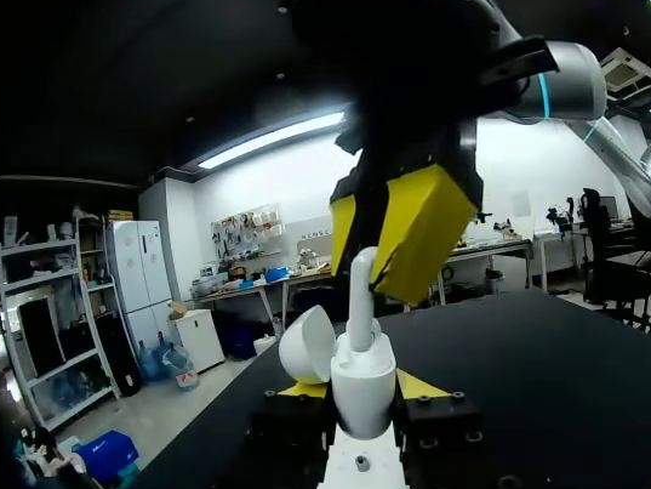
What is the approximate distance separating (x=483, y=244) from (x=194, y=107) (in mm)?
3865

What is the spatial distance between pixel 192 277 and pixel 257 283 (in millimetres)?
1269

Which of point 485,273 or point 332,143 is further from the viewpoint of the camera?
point 332,143

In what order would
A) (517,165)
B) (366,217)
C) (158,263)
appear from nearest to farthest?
(366,217) → (517,165) → (158,263)

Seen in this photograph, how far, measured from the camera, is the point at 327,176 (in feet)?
10.526

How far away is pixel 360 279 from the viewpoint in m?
0.077

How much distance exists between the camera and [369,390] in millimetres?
76

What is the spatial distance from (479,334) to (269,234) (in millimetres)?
3150

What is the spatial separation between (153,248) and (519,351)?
3706mm

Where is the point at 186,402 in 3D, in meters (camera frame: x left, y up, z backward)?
(1.283, -1.278, -1.666)

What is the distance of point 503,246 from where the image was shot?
6.099ft

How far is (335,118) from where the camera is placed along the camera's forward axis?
8.861ft

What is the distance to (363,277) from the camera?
0.077 meters

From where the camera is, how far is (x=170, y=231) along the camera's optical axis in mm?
3131

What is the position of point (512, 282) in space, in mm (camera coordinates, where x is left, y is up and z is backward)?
(-2126, -385, -2347)

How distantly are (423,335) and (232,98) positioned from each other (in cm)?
351.3

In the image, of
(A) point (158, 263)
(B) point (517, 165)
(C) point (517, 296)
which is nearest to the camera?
(C) point (517, 296)

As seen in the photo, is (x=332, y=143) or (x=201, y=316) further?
(x=332, y=143)

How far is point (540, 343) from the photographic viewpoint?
10.12 inches

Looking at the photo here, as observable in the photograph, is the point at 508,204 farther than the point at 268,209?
No

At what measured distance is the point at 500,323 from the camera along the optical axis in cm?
37.9

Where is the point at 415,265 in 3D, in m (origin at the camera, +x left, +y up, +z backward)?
(-0.026, -0.006, -0.070)

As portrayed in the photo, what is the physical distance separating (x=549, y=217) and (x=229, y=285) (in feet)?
12.924
